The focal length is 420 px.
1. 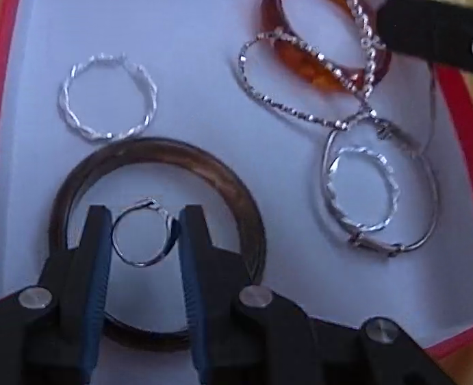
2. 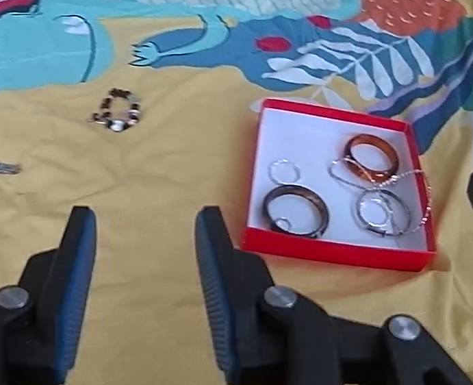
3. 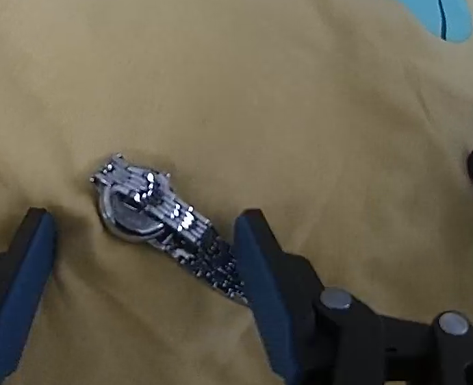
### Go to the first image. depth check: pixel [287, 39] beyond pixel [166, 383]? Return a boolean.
true

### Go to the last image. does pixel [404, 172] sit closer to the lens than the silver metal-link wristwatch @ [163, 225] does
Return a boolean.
false

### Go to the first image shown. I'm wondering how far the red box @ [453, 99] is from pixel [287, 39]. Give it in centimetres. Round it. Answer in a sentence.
I get 9 cm.

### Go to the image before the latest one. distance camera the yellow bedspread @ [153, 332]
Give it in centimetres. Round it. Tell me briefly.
35 cm, roughly.

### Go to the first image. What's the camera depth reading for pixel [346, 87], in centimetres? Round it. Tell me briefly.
Roughly 20 cm.

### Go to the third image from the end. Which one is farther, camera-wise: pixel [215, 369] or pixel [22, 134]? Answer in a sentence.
Pixel [22, 134] is deeper.

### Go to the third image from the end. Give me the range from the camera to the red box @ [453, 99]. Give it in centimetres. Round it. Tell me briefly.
19 cm or so.

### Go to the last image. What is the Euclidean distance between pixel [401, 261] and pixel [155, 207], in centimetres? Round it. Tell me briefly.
Best guess: 9 cm.

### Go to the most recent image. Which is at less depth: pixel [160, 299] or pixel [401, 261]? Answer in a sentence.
It's pixel [160, 299].

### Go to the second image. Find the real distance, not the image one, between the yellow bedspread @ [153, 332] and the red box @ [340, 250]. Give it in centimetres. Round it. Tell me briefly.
~19 cm

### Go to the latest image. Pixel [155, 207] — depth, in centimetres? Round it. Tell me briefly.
11 cm.

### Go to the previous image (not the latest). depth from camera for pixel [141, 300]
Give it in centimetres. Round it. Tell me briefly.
37 cm from the camera.

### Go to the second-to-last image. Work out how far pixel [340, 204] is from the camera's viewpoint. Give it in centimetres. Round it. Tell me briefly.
Maybe 48 cm.

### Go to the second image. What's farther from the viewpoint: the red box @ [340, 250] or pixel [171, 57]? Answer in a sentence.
Pixel [171, 57] is more distant.

